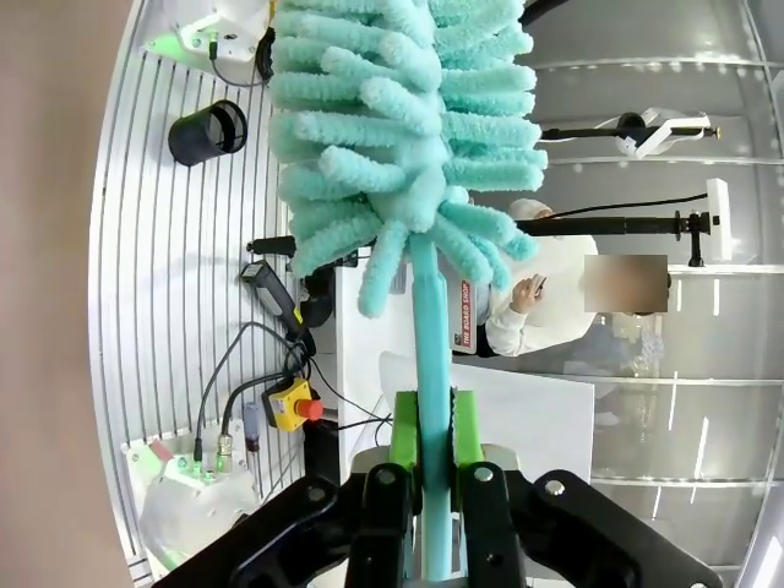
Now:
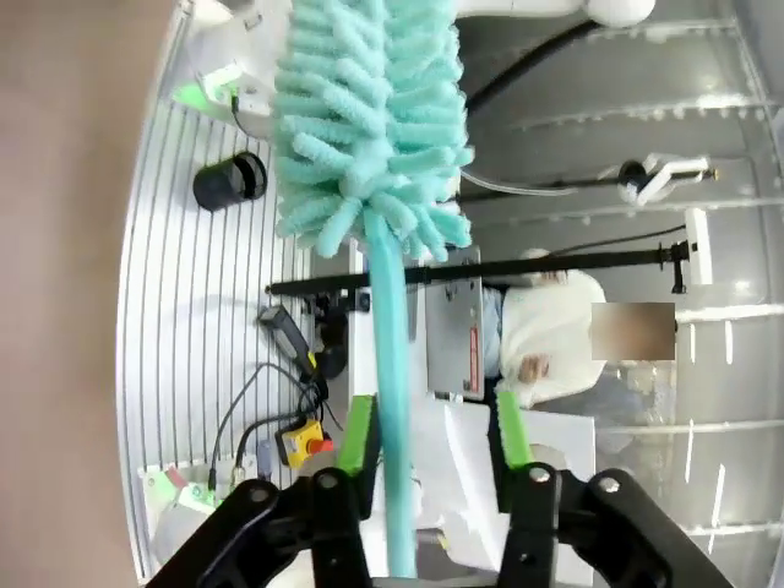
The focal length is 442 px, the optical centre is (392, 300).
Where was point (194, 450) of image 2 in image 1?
[178, 419]
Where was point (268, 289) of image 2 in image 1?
[251, 247]
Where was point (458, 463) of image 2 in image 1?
hidden
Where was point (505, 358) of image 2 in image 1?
[494, 307]
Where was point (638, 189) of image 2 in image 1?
[638, 142]
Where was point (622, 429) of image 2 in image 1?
[607, 378]
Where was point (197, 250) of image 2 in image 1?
[174, 208]
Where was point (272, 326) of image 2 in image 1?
[255, 283]
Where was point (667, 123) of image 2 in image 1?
[663, 75]
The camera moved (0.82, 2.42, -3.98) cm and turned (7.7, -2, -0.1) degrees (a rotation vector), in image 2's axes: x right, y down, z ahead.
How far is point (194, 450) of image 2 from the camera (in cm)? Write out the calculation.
Same point in image 1: (178, 419)
Lens distortion: too large to triangulate
Estimated depth: about 63.5 cm
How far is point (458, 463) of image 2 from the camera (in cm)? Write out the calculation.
Same point in image 1: hidden, so can't triangulate
Estimated depth: about 74.6 cm
